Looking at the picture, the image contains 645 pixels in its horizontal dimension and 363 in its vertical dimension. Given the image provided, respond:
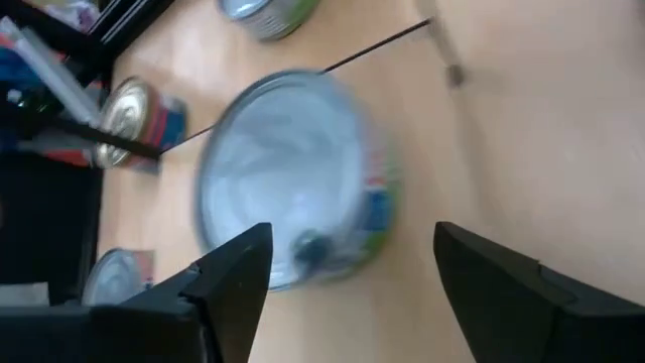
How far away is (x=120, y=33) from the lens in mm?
430

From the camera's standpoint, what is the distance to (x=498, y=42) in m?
0.169

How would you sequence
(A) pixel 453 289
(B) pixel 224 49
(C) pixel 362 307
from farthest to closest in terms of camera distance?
(B) pixel 224 49 → (C) pixel 362 307 → (A) pixel 453 289

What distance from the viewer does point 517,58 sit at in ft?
0.533

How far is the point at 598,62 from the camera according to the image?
0.143m

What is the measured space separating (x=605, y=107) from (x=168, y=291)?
176 mm

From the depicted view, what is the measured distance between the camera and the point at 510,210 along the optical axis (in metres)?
0.149

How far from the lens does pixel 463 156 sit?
0.167 m

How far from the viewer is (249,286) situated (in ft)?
0.266

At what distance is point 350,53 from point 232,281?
19.1 cm

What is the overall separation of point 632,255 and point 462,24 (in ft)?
0.446

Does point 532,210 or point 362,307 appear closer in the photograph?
point 532,210

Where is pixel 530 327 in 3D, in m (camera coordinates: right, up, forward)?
(0.042, -0.029, 0.065)

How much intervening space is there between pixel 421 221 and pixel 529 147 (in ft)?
0.198

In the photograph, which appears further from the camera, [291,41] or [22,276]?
[22,276]

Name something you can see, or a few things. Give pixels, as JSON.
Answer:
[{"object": "tin", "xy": [292, 176]}]

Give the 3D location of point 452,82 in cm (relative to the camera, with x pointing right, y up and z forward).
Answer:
(7.2, 5.4, 17.9)

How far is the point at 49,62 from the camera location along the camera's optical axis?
1.297 feet
